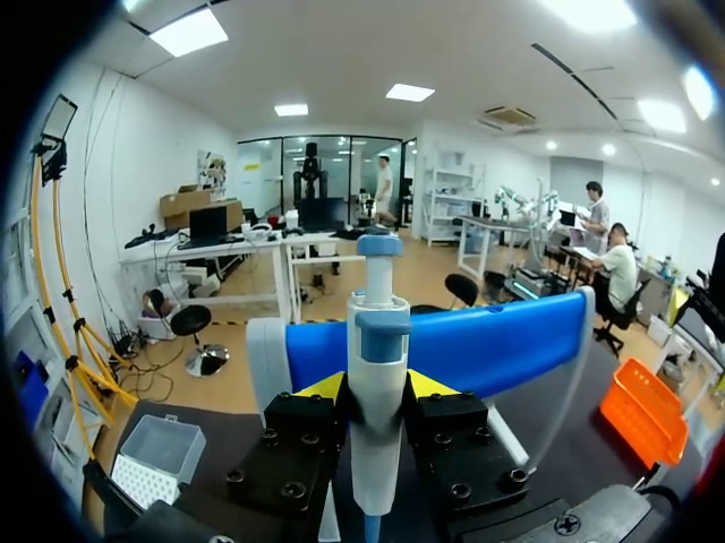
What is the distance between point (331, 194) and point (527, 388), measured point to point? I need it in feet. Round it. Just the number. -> 18
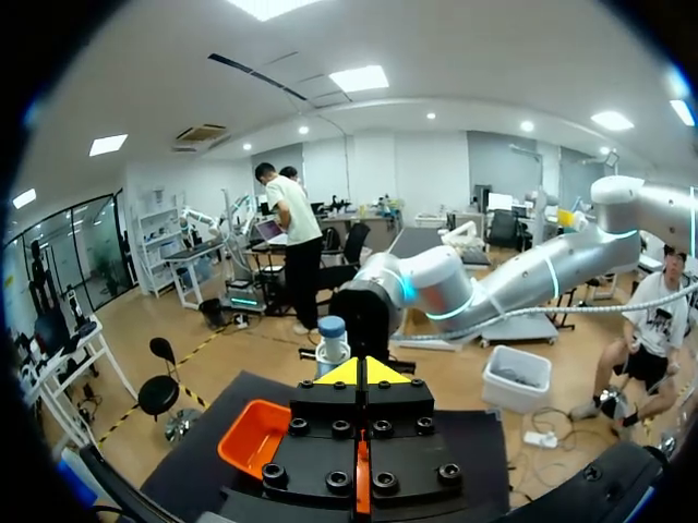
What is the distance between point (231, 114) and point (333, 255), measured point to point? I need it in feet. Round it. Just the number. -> 9
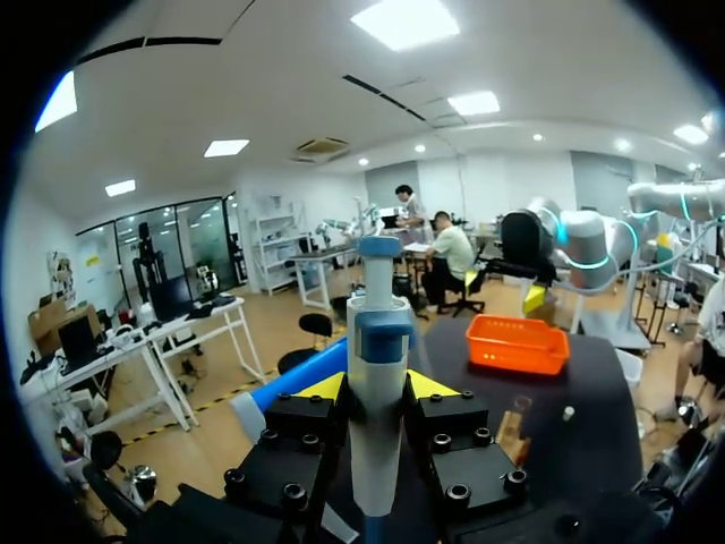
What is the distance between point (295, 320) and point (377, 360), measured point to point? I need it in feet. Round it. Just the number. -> 10
